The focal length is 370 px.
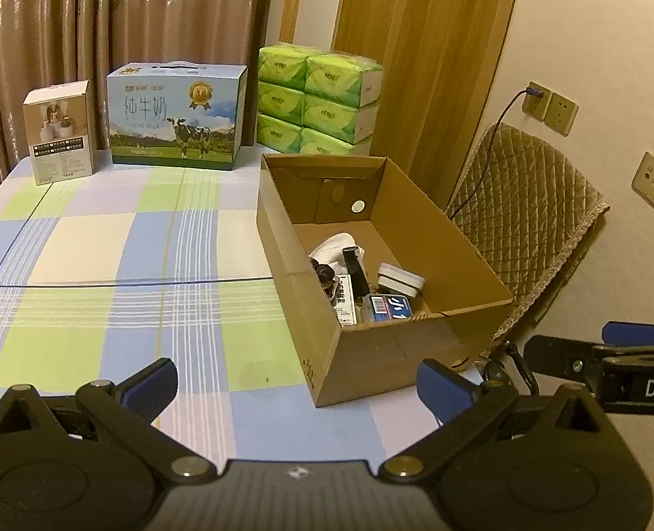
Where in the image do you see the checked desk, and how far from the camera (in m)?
(112, 255), 0.473 m

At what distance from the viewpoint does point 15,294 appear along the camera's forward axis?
0.37 meters

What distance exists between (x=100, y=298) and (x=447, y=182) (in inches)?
40.14

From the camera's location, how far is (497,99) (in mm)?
894

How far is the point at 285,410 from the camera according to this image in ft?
1.17

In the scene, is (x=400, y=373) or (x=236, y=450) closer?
(x=236, y=450)

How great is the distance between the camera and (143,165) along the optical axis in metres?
0.68

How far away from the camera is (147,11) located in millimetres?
1084

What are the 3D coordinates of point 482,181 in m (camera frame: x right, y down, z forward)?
(0.425, -0.228, 0.916)

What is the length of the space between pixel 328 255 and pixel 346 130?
35.3cm

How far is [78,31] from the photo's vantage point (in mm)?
988

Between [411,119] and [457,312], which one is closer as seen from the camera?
[457,312]

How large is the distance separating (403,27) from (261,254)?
25.44 inches

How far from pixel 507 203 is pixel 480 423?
0.90 metres

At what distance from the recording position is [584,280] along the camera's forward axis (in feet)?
2.32

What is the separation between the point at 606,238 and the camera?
2.096 ft

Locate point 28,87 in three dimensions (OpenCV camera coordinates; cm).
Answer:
(-127.8, -79.9, 104.8)

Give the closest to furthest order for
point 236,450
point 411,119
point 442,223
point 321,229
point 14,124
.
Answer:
point 236,450 < point 442,223 < point 321,229 < point 411,119 < point 14,124
